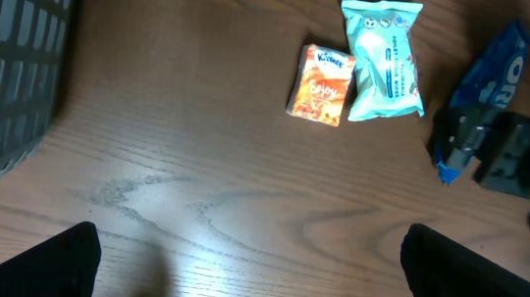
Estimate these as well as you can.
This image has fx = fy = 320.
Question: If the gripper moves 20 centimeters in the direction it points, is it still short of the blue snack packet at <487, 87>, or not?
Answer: Yes

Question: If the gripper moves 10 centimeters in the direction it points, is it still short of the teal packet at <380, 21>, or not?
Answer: Yes

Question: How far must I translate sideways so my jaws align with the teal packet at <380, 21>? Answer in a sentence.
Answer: Lining my fingers up with the teal packet at <380, 21> takes a sideways move of 12.9 centimeters to the right.

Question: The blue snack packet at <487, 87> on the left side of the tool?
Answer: No

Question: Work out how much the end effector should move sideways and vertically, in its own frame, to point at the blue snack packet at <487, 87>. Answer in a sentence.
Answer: To center the blue snack packet at <487, 87> on the tool axis, the gripper moves 26.4 centimeters to the right and 4.0 centimeters down.

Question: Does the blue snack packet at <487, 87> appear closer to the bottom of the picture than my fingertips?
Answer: No.

